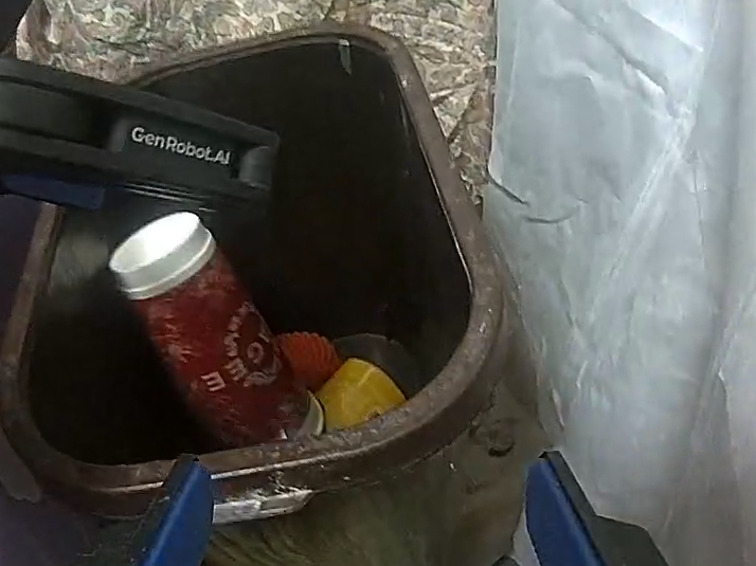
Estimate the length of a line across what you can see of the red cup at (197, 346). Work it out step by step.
True size ~ 6.5 cm
Edges: (165, 368), (255, 310)
Size in the image = sqrt((255 - 165)**2 + (368 - 310)**2) = 107 px
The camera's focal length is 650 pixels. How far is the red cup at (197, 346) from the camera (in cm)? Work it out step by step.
Depth = focal length * true size / size in the image = 650 * 6.5 / 107 = 39.5 cm
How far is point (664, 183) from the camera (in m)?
0.280
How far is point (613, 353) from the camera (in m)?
0.341
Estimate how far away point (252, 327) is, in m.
0.395
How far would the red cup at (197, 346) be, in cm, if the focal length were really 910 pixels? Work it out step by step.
Depth = focal length * true size / size in the image = 910 * 6.5 / 107 = 55.3 cm
